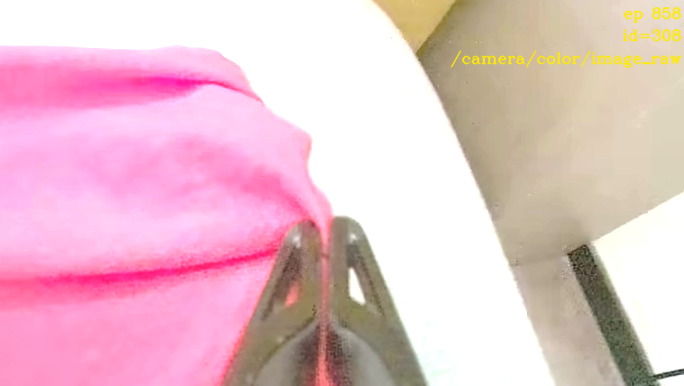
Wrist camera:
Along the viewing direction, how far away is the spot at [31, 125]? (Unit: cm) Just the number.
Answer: 14.7
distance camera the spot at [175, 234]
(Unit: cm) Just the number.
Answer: 13.6
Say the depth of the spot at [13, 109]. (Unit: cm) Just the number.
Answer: 14.8
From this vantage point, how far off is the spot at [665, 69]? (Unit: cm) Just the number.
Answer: 39.0
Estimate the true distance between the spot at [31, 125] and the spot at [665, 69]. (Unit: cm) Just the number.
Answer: 40.4
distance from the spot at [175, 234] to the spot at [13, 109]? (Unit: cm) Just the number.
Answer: 6.3
